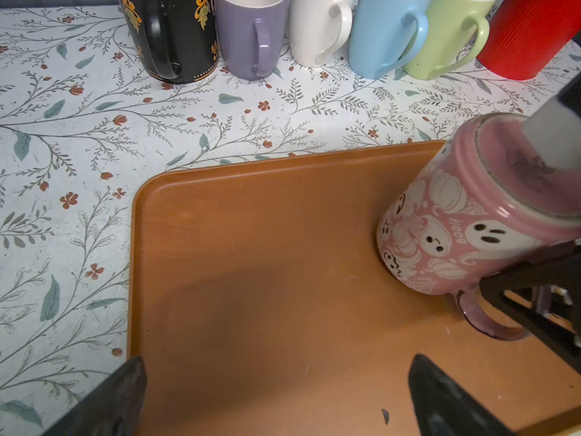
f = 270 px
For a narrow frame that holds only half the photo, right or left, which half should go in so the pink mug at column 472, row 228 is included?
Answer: Right.
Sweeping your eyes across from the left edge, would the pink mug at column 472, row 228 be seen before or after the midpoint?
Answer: After.
